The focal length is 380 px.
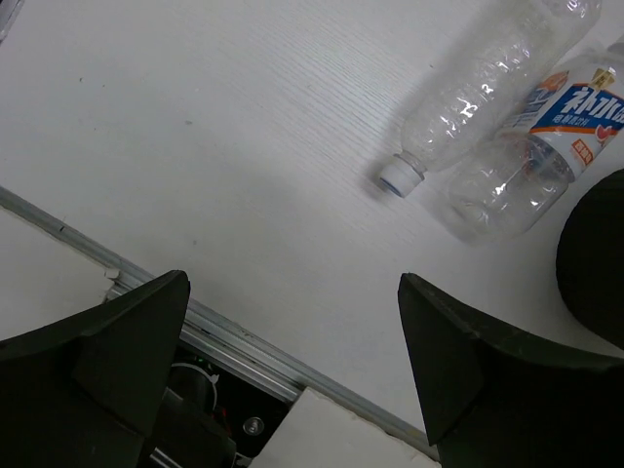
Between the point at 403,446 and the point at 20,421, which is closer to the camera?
the point at 20,421

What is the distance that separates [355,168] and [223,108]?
0.126m

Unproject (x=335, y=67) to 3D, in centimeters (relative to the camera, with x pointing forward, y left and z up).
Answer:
(32.8, -2.7, 14.6)

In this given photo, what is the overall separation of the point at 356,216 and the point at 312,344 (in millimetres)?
130

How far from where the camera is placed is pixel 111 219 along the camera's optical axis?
336mm

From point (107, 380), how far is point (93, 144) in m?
0.292

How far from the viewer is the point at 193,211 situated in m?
0.340

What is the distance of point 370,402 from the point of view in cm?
38.7

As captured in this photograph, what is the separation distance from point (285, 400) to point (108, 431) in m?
0.308

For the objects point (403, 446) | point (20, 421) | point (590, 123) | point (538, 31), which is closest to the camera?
point (20, 421)

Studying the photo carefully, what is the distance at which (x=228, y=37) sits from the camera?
0.317 metres

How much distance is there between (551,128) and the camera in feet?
0.950

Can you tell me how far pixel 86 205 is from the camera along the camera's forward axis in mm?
332

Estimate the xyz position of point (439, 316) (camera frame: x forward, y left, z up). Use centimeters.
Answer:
(10.5, -3.7, -2.2)

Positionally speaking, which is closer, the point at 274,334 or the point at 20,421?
the point at 20,421

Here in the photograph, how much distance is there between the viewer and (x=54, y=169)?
325 millimetres

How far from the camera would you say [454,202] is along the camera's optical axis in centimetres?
34.7
